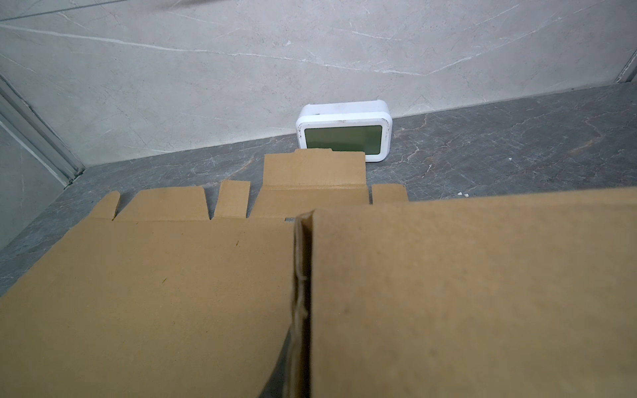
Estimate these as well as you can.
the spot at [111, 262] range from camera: 27 cm
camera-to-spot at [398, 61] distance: 41 cm
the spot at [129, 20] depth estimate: 34 cm
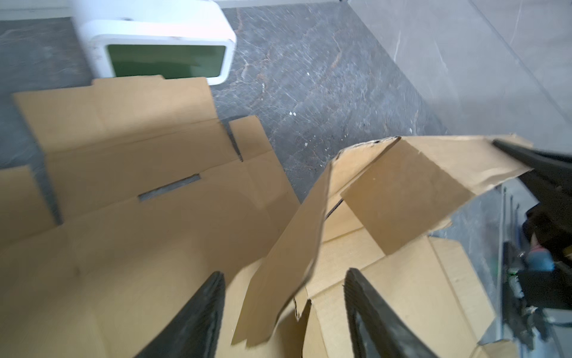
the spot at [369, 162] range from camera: 13 cm
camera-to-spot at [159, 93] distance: 21 cm
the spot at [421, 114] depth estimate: 54 cm
